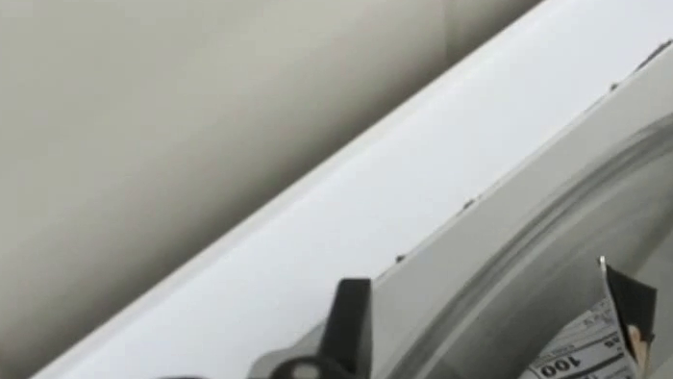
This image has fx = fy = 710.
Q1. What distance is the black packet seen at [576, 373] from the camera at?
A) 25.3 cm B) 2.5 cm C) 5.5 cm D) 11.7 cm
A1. A

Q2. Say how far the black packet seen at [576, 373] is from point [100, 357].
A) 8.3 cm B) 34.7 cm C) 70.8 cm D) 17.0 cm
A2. D

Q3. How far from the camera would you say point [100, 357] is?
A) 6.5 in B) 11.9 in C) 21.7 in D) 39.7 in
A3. A

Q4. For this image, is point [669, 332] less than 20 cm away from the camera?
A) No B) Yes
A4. A

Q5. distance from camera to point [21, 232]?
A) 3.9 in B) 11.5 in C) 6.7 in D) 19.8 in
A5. C

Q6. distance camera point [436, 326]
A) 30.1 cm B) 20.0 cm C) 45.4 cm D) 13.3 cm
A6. B

